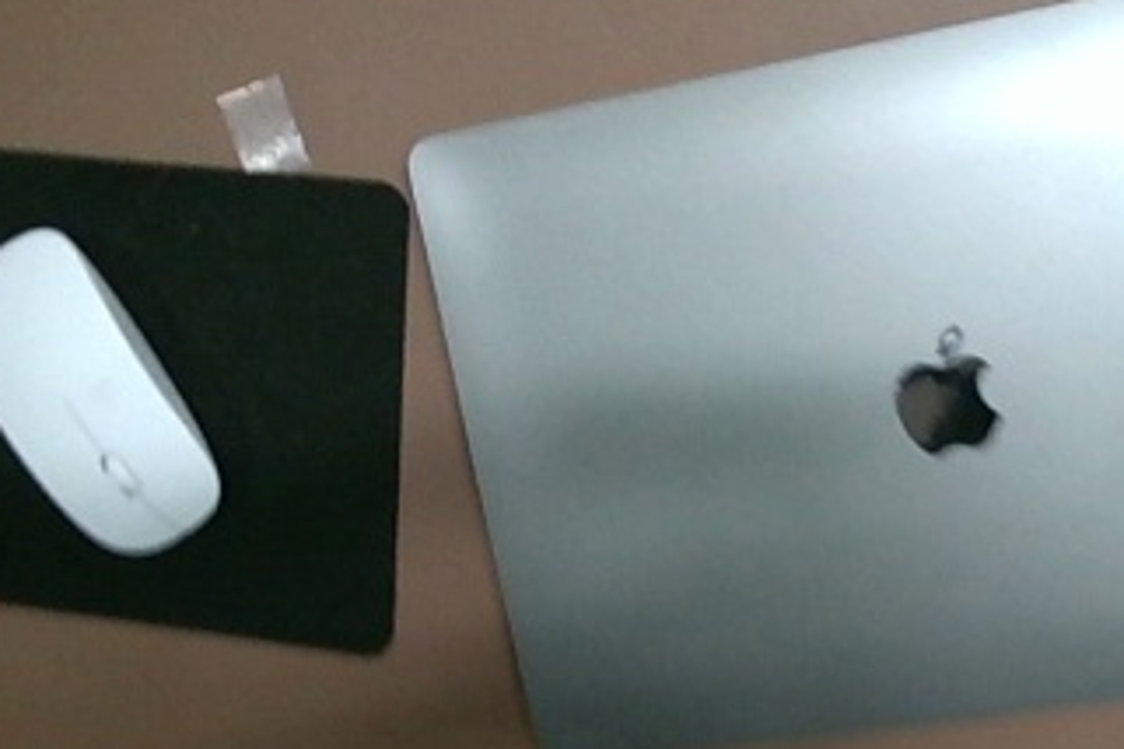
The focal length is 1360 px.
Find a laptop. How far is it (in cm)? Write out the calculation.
Location: (996, 365)
Edges: (918, 36), (1055, 702)
Apparent size = √((1055 − 918)² + (702 − 36)²) = 680 px
Actual size ≈ 21.0 cm
Depth = focal length × actual size / apparent size = 1360 × 21.0 / 680 = 42.0 cm
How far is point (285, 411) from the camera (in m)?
0.458
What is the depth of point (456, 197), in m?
0.428
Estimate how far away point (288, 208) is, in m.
0.444
